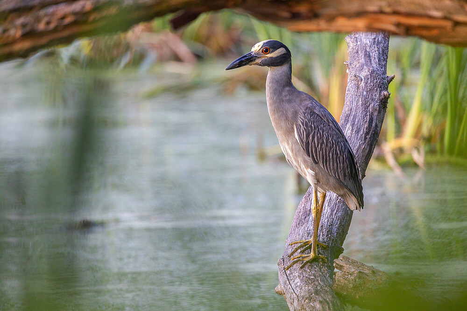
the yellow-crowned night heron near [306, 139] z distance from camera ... 1.687 metres.
